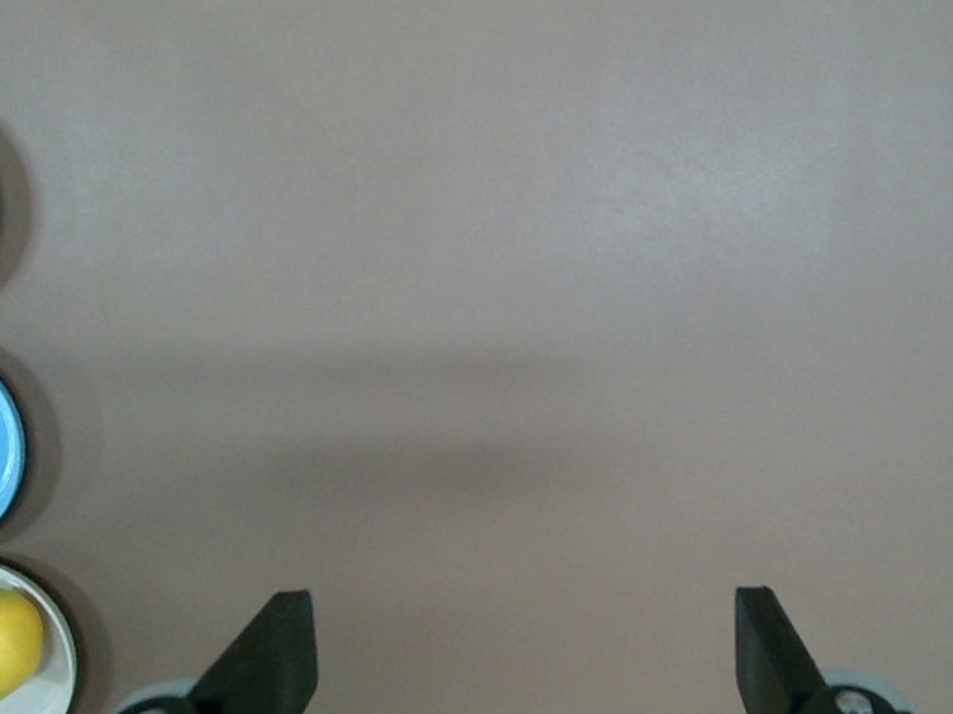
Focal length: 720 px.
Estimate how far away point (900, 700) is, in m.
0.615
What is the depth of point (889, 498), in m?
0.598
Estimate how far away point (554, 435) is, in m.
0.598
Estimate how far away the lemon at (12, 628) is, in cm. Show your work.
Physical span ~ 7.9 cm
Endpoints: (12, 590), (12, 690)
Apparent span = 690 - 590 = 100 px
Distance = focal length * physical span / apparent span = 720 * 7.9 / 100 = 56.9 cm
